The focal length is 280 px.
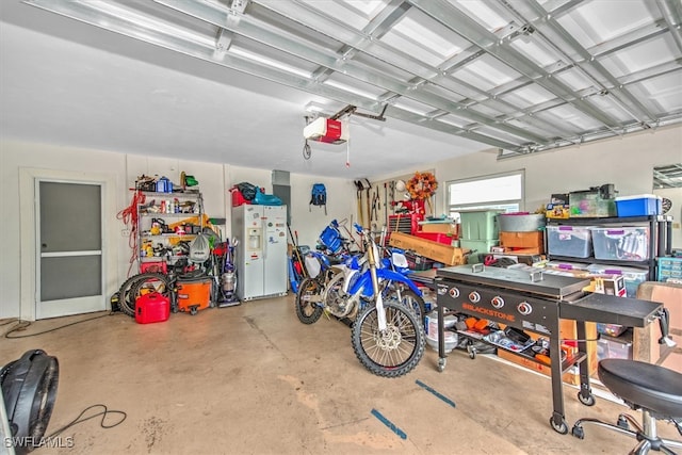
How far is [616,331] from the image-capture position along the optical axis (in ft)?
8.04

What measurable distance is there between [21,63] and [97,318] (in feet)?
11.7

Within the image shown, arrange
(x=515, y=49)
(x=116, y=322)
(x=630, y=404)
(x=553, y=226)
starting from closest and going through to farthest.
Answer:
(x=630, y=404) → (x=515, y=49) → (x=553, y=226) → (x=116, y=322)

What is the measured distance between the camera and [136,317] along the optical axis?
13.0 feet

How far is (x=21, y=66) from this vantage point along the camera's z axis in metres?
2.02

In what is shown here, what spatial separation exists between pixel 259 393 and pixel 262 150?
3307 millimetres

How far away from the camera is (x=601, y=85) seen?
2094mm

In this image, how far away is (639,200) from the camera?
2.62 m

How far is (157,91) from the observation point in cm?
241

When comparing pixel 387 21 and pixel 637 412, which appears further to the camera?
pixel 637 412

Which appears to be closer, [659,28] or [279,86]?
[659,28]

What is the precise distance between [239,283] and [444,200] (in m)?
4.00

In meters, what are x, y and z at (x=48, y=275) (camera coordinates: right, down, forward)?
(-4.31, 0.71, 4.19)

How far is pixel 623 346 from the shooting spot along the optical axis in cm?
239

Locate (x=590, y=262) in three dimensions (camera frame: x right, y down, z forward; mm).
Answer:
(2668, 375, 3039)

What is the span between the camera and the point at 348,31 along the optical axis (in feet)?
4.94

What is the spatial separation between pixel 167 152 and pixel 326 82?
352cm

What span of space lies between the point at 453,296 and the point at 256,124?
2.71 m

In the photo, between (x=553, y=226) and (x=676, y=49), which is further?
(x=553, y=226)

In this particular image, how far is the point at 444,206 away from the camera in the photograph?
509 cm

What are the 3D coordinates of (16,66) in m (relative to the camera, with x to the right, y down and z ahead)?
(-2.30, -1.14, 2.02)

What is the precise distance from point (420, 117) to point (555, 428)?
2549mm

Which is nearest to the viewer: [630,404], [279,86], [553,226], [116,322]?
[630,404]
